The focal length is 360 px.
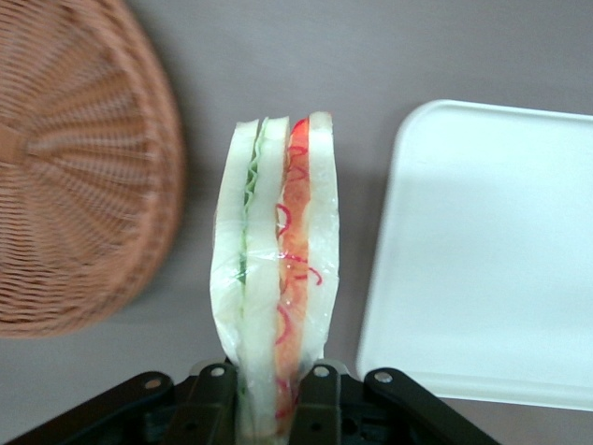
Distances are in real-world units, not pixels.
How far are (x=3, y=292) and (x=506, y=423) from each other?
0.48 metres

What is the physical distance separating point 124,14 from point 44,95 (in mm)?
106

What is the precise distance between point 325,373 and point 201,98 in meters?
0.23

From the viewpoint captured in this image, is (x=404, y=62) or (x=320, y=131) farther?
(x=404, y=62)

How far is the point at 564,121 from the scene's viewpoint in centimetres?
27.5

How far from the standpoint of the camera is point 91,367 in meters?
0.35

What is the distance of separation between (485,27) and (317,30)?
4.75 inches

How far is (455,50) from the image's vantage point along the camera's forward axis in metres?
0.26

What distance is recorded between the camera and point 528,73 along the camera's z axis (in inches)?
10.51

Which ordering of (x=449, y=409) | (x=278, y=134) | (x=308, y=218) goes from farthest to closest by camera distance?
(x=278, y=134)
(x=308, y=218)
(x=449, y=409)

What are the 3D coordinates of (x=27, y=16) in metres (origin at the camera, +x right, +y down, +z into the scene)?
(-0.185, -0.142, 0.254)

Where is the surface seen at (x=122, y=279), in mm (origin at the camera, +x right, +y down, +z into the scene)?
(-130, 42, 271)

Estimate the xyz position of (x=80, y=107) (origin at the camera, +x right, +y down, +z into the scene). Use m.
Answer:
(-0.159, -0.084, 0.268)

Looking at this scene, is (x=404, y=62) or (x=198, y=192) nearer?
(x=404, y=62)

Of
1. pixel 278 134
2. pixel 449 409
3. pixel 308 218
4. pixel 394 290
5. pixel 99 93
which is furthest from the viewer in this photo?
pixel 394 290

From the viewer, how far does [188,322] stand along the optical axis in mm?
336

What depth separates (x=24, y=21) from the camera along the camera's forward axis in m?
0.25

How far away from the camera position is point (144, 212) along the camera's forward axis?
0.29 meters

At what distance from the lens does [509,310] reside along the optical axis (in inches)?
12.76

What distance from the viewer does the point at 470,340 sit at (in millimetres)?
335

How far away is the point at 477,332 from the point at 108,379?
14.16 inches

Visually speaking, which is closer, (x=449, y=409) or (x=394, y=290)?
(x=449, y=409)

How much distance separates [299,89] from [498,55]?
147 millimetres
